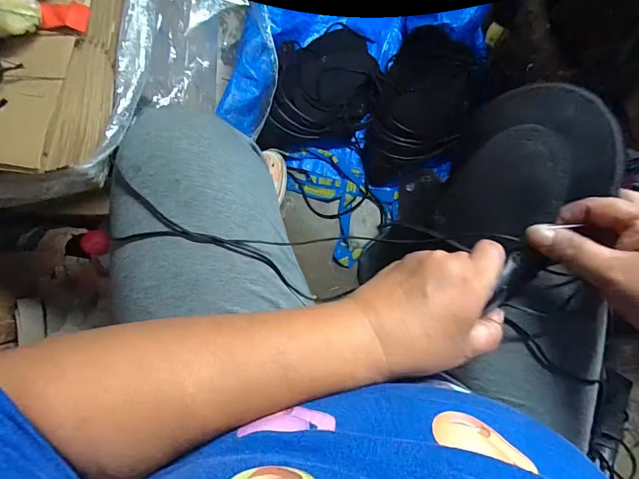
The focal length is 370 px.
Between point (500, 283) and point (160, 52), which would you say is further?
point (160, 52)

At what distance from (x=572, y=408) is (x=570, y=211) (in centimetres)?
15.1

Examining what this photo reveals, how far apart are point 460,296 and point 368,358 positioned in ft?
0.223

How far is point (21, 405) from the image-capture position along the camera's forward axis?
0.547ft

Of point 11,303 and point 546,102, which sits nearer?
point 546,102

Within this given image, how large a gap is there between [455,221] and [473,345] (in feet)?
0.391

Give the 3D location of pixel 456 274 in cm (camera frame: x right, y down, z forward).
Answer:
(8.6, 2.2, 23.4)

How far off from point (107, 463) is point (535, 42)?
62.5cm

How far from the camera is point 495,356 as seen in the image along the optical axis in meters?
0.291

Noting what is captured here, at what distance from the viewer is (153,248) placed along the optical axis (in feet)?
0.919

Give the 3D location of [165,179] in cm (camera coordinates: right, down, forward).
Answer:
(-11.9, -4.7, 28.6)

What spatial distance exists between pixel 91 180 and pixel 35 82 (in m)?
0.088

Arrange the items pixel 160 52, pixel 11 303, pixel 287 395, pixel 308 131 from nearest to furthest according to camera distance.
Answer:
pixel 287 395
pixel 160 52
pixel 11 303
pixel 308 131

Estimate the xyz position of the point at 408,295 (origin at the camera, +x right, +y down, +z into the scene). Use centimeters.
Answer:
(5.7, 3.6, 23.7)

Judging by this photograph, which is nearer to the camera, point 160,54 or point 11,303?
point 160,54

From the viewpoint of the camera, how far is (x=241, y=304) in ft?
0.993

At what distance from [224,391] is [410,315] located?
0.116 m

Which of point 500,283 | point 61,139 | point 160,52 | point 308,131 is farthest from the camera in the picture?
point 308,131

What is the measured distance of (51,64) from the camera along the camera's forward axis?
0.316m

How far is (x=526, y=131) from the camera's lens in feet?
0.970

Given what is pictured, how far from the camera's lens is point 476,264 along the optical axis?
239mm

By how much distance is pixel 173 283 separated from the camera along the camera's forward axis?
0.931 feet

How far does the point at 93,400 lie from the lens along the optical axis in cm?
17.7
